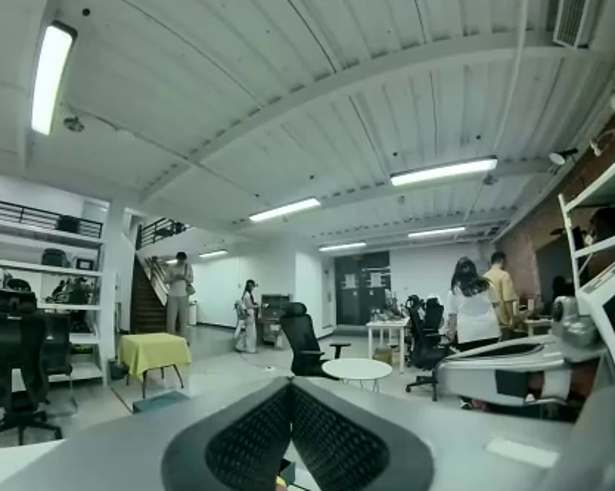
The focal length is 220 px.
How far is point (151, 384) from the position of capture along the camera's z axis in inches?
84.29

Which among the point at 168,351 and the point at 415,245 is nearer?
the point at 168,351

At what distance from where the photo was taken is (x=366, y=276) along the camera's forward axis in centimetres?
586.1

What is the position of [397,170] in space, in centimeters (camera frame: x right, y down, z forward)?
(128.3, -108.7, 305.4)

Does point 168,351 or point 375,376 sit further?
point 168,351

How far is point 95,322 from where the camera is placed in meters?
2.250

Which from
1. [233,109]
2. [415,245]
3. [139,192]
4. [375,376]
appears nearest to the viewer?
[375,376]

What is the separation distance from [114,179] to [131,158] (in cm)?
73.6

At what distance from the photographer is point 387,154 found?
2706mm

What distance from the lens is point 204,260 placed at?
21.028 ft

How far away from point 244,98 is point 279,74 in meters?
0.401

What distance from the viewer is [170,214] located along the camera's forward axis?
11.913 ft

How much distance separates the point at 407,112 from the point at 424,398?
121.00 inches

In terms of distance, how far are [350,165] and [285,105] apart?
1377 millimetres

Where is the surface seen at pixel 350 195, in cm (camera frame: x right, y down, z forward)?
(70.5, -83.3, 365.3)

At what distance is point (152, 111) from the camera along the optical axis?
172.6 centimetres

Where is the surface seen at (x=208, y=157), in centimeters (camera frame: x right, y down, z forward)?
(-108.3, -101.1, 229.6)

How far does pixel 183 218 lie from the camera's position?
3.869m

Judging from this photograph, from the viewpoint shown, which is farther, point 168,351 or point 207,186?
point 207,186

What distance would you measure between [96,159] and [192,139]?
4.776 ft

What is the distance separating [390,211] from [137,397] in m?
5.156

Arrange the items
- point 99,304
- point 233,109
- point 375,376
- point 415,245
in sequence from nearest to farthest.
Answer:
point 375,376 → point 233,109 → point 99,304 → point 415,245

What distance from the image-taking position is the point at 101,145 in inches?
76.11
